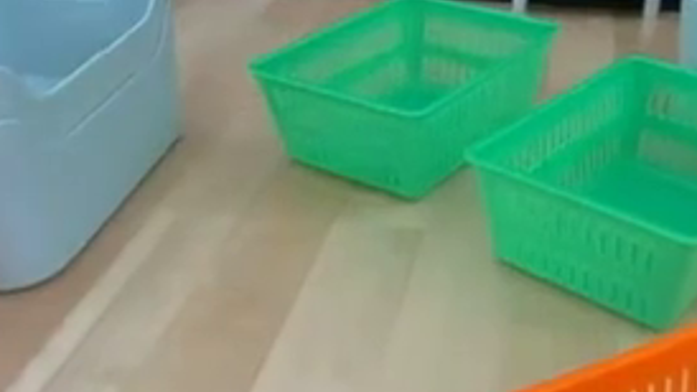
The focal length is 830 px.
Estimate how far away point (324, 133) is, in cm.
45.3
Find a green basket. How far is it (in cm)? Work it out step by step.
Location: (415, 67)
Opposite edges: (289, 149), (556, 30)
Apparent size = √((556 - 289)² + (149 - 30)²) = 292 px
Physical size ≈ 17.4 cm
Depth = focal length · physical size / apparent size = 830 · 17.4 / 292 = 49.5 cm
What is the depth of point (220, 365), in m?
0.352
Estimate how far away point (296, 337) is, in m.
0.366
